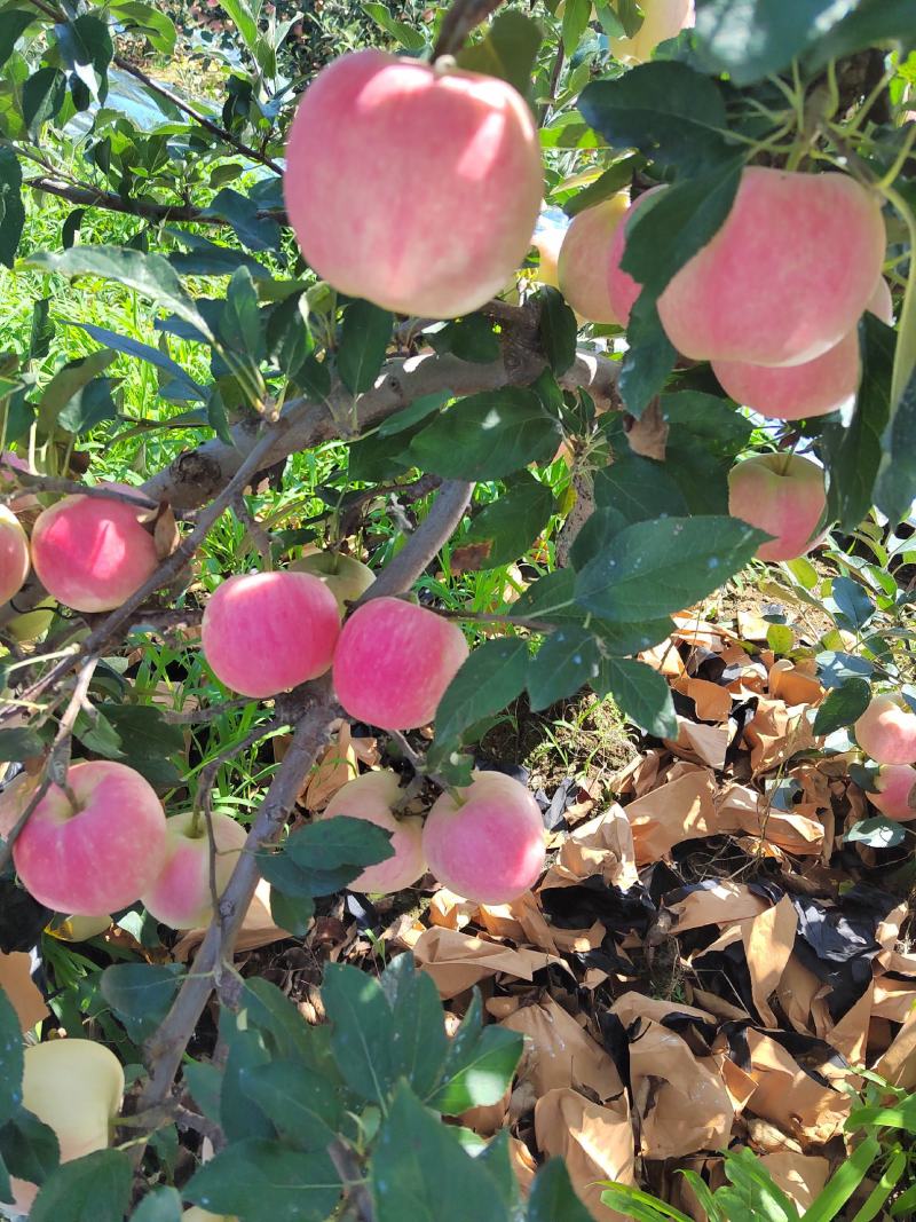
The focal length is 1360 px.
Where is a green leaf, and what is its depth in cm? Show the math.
Location: (860, 431)
Opposite edges: (841, 528), (882, 323)
Span in pixels = √((882 - 841)² + (528 - 323)²) = 209 px
Real span ≈ 8.1 cm
Depth = focal length × real span / span in pixels = 1360 × 8.1 / 209 = 52.7 cm
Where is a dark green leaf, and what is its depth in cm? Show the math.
Location: (663, 566)
Opposite edges: (575, 598), (761, 534)
Span in pixels = √((761 - 575)² + (598 - 534)²) = 197 px
Real span ≈ 7.3 cm
Depth = focal length × real span / span in pixels = 1360 × 7.3 / 197 = 50.4 cm
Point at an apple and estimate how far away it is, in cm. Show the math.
Location: (413, 181)
Opposite edges: (315, 78), (504, 284)
Span in pixels = √((504 - 315)² + (284 - 78)²) = 280 px
Real span ≈ 8.8 cm
Depth = focal length × real span / span in pixels = 1360 × 8.8 / 280 = 42.7 cm
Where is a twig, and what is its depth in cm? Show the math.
Location: (243, 883)
Opposite edges: (144, 1108), (328, 682)
Span in pixels = √((328 - 144)² + (1108 - 682)²) = 464 px
Real span ≈ 25.0 cm
Depth = focal length × real span / span in pixels = 1360 × 25.0 / 464 = 73.3 cm
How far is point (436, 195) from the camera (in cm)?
42.6
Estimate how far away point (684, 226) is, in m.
0.435
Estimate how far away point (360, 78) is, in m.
0.432
